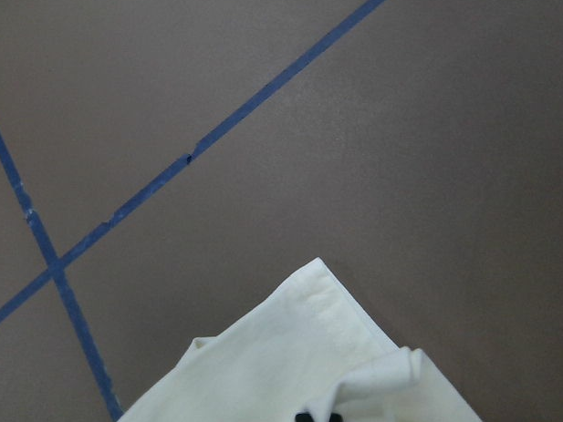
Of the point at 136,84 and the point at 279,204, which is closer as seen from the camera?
the point at 279,204

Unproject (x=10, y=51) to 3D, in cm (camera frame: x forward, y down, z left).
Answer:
(42.8, -16.2, 27.6)

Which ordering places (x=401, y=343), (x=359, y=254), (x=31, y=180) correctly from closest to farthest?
(x=401, y=343), (x=359, y=254), (x=31, y=180)

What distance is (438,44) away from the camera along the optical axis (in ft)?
0.921

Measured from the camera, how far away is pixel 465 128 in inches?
10.01

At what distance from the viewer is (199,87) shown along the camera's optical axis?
0.332 meters

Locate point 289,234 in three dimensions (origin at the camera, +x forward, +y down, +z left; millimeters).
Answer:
(264, 15, -5)

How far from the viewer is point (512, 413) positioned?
197mm

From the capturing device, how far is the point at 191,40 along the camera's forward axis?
35.3cm

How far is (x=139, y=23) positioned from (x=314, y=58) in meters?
0.180

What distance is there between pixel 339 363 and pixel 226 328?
0.071 m

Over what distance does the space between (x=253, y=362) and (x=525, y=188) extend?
0.179 m

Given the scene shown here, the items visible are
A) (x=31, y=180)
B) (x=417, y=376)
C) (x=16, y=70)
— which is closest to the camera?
(x=417, y=376)

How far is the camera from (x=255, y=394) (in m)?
0.231

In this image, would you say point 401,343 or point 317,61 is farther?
point 317,61

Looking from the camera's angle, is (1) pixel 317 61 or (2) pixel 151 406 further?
(1) pixel 317 61

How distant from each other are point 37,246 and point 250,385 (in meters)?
0.203

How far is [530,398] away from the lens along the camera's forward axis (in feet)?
0.646

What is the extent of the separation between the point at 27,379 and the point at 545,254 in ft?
1.069

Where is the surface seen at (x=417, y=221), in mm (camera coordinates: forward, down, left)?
(243, 6, -78)

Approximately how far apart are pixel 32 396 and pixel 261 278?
0.566 feet

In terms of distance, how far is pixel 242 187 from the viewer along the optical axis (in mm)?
287

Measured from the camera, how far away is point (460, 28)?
0.280 meters
